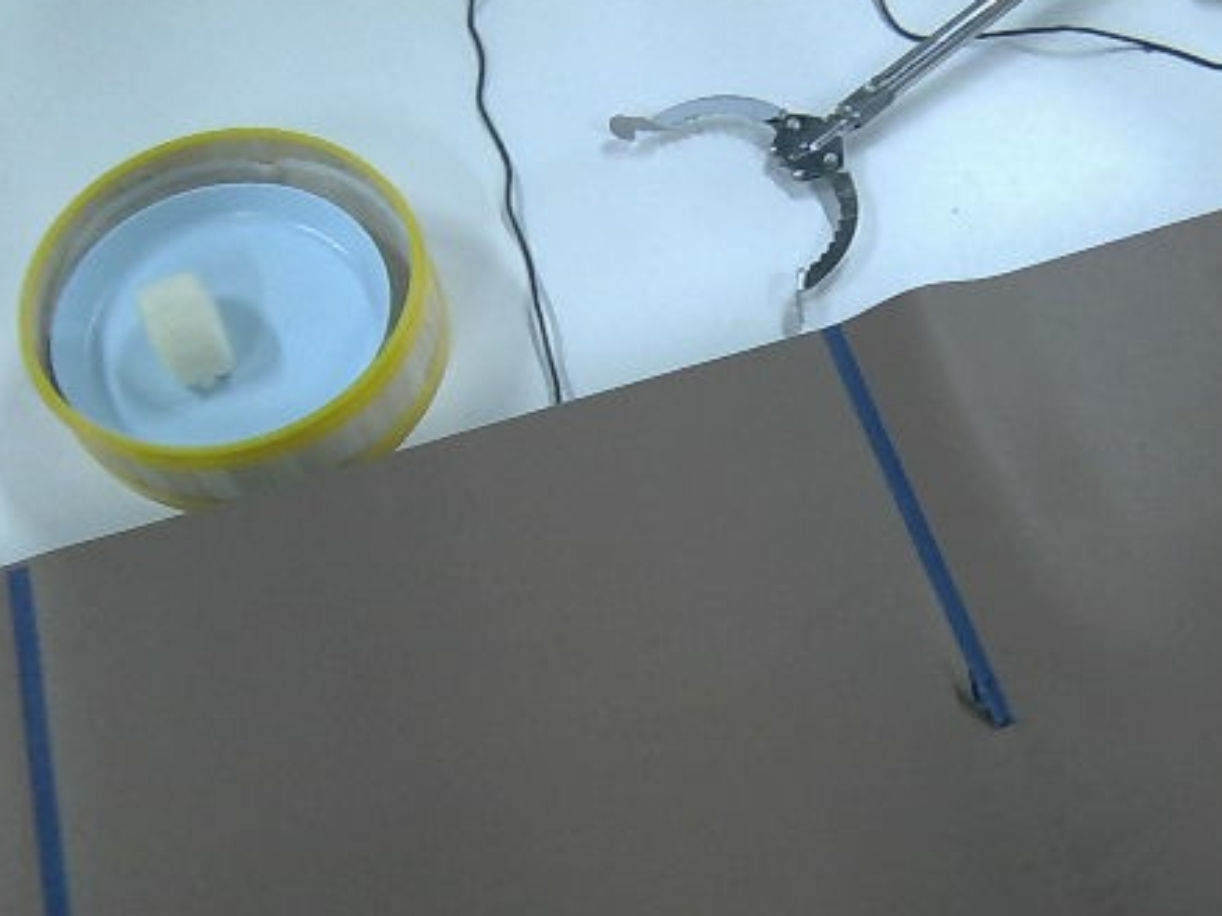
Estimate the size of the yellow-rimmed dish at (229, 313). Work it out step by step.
True size ≈ 18.5 cm
Opposite edges: (27, 365), (430, 256)
Apparent size = √((430 - 27)² + (365 - 256)²) = 417 px
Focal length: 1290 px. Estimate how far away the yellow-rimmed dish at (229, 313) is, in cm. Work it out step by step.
Depth = focal length · true size / apparent size = 1290 · 18.5 / 417 = 57.2 cm
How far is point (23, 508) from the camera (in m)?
0.595
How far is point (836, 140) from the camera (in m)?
0.711
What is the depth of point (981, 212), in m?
0.702
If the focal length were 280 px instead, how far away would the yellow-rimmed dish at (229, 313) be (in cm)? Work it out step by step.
Depth = focal length · true size / apparent size = 280 · 18.5 / 417 = 12.4 cm
